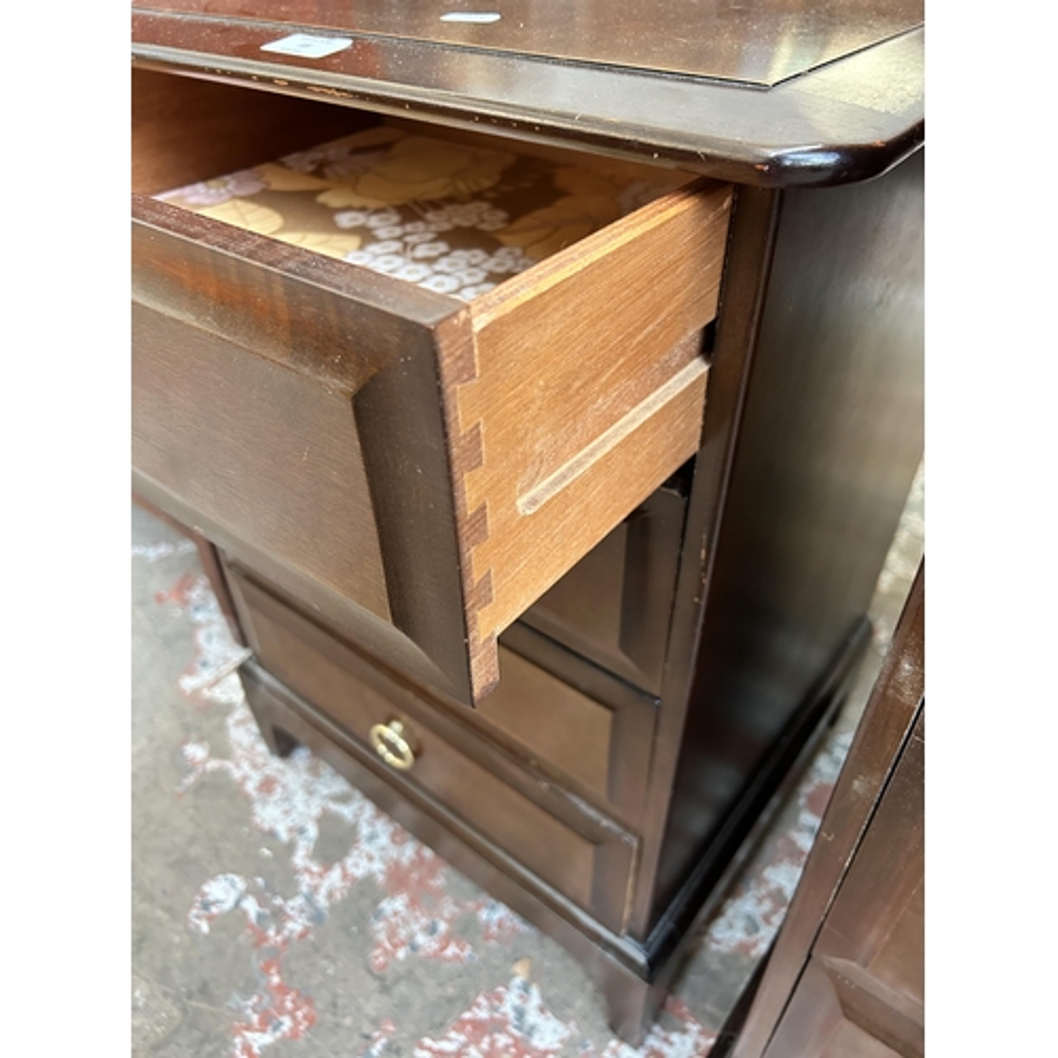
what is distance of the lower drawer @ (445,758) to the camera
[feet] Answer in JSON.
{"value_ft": 4.3}
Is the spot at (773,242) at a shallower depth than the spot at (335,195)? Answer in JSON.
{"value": true}
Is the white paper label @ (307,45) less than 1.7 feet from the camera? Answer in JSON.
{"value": false}
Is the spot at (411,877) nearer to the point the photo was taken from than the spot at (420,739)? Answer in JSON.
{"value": false}
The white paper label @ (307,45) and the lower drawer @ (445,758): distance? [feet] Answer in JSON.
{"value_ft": 2.2}
